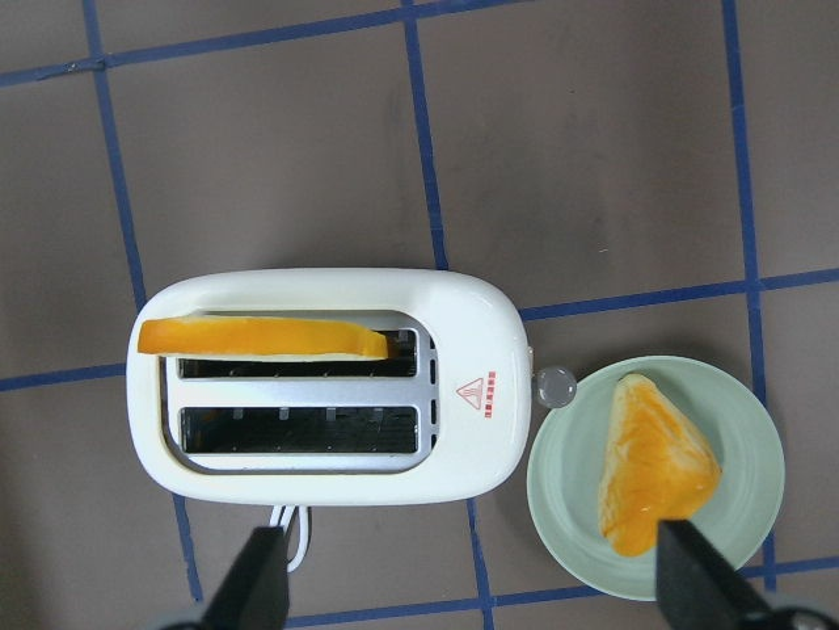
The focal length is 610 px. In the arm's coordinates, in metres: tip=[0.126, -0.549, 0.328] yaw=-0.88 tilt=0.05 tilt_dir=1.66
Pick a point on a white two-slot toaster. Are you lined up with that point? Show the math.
White two-slot toaster: at (424, 425)
Where the gripper would land: (458, 405)
Gap right in the picture ≈ -0.019 m
Gap up in the picture ≈ -0.012 m
Picture right, in the arm's axes = (cos(yaw), sin(yaw)) = (cos(-0.88), sin(-0.88)) = (0.637, -0.771)
Picture up, in the arm's axes = (-sin(yaw), cos(yaw)) = (0.771, 0.637)
Move = gap right × picture right + gap up × picture up = -0.019 × (0.637, -0.771) + (-0.012) × (0.771, 0.637) = (-0.021, 0.007) m
Goal = tip + move = (0.126, -0.549) + (-0.021, 0.007) = (0.105, -0.542) m
Distance to move = √((-0.021)² + 0.007²) = 0.022 m
Lined up (within 0.02 m)? 0.022 ≥ 0.02, so no
